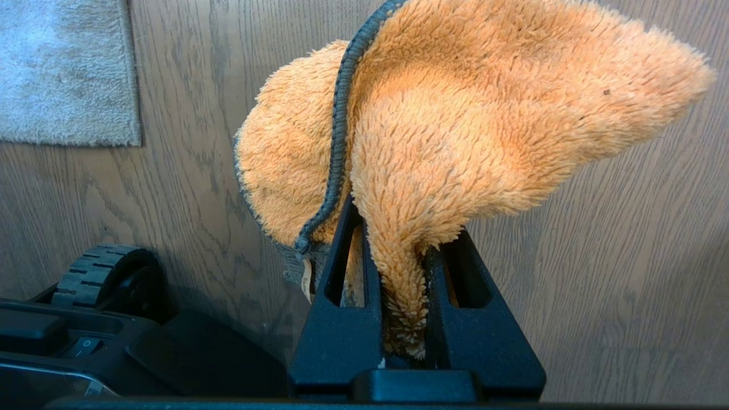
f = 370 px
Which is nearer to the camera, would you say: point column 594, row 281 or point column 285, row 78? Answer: point column 285, row 78
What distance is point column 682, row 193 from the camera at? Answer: 46.3 cm
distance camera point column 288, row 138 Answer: 12.6 cm
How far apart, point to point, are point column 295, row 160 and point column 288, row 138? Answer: 0.8 cm
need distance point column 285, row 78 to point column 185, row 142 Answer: 39.8 cm
